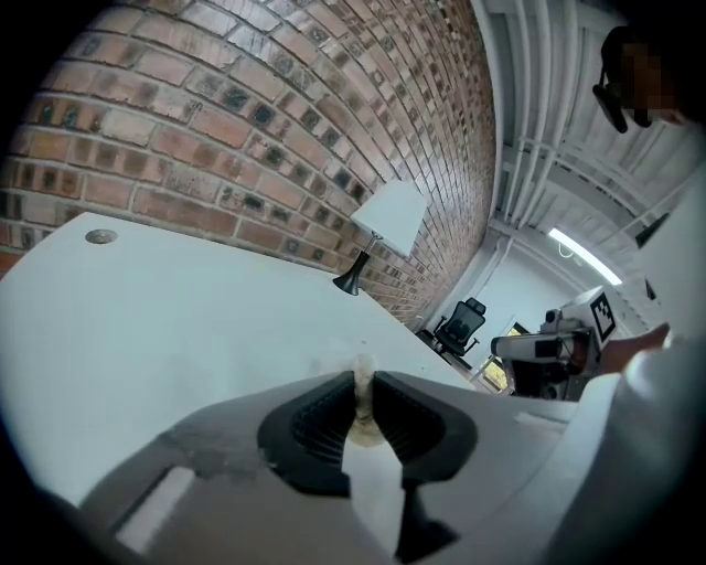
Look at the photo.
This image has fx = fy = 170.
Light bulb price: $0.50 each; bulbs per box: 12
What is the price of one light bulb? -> One light bulb costs $0.50.
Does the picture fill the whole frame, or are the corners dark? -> The corners are dark, as the wide-angle view is rounded at the edges.
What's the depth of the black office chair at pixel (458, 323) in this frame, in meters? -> 2.35
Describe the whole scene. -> A gripper with black jaws is held over a white tabletop that stands against a brick wall. A lamp with a white shade is on the table, and an office chair is in the background. A person is partly visible at the right, near another gripper-like device, under a white ceiling with pipes and a bright tube light.
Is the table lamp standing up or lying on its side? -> The lamp is standing upright on its base, though it looks tilted because of the camera angle.
